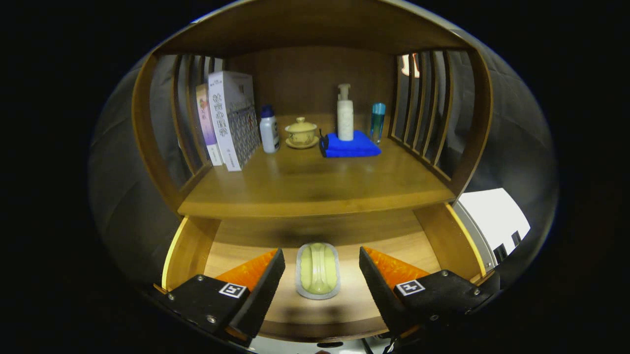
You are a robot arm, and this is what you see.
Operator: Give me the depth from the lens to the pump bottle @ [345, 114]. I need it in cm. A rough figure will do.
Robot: Somewhere near 37 centimetres.
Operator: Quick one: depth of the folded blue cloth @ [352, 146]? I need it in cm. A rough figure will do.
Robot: The camera is 36 centimetres from the folded blue cloth @ [352, 146].
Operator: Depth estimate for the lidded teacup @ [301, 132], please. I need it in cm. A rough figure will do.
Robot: I'd estimate 36 centimetres.
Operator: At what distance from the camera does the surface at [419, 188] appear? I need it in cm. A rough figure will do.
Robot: I'd say 26 centimetres.
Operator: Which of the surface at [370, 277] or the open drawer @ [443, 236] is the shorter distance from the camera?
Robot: Pretty sure it's the surface at [370, 277].
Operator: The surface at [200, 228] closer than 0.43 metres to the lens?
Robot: yes
